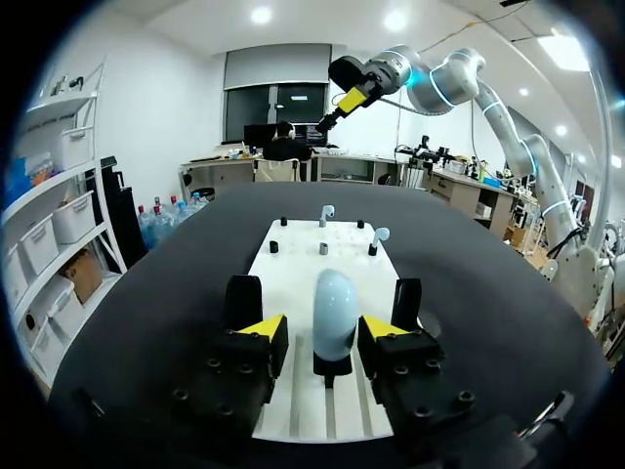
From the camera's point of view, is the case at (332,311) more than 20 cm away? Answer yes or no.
No
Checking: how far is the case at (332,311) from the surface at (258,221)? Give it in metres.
Approximately 0.287 m
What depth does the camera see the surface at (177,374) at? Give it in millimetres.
Approximately 95 mm
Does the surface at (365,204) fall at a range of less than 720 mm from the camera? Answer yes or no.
Yes
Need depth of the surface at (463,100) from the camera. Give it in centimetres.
Approximately 28.3 cm
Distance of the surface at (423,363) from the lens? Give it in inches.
Approximately 2.5 in
